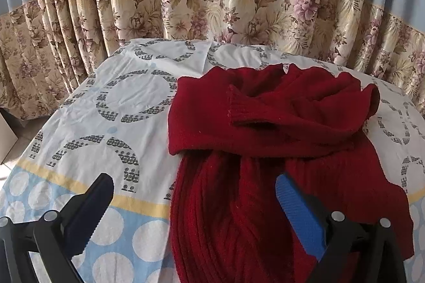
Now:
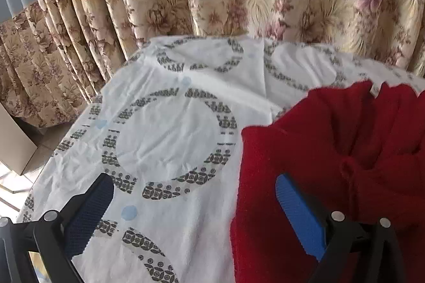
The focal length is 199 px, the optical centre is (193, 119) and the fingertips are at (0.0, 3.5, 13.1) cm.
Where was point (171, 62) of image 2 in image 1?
[144, 54]
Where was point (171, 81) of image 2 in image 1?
[143, 66]
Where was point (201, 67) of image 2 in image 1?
[163, 57]
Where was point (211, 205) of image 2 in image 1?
[160, 123]
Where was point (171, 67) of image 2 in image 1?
[144, 57]
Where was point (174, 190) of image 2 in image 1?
[140, 117]
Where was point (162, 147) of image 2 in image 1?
[135, 98]
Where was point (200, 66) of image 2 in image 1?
[162, 56]
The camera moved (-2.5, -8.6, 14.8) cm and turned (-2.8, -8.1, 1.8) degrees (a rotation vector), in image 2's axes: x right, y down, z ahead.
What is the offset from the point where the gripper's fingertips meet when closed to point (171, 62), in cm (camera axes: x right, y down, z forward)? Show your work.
Match in image 1: (144, 54)
Lens distortion: too large to triangulate
Depth by eye: about 33.3 cm
Right of the camera: about -3.7 cm
Down from the camera: about -9.9 cm
From the fingertips = (right, down, depth) - fingertips = (-3.7, -9.9, 33.3) - (0.0, 3.5, 13.1) = (-3.7, -13.4, 20.2) cm
Would the fingertips close on that exact spot? no
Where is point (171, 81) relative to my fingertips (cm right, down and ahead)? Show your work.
Match in image 1: (143, 66)
Lens distortion: too large to triangulate
Depth by eye: about 31.0 cm
Right of the camera = (x - centre x) * depth / focal length = (171 - 193) * 31.0 / 199 = -3.4 cm
Down from the camera = (y - centre y) * depth / focal length = (81 - 119) * 31.0 / 199 = -5.9 cm
From the fingertips = (right, down, depth) - fingertips = (-3.4, -5.9, 31.0) - (0.0, 3.5, 13.1) = (-3.4, -9.4, 17.9) cm
Would the fingertips close on that exact spot? no
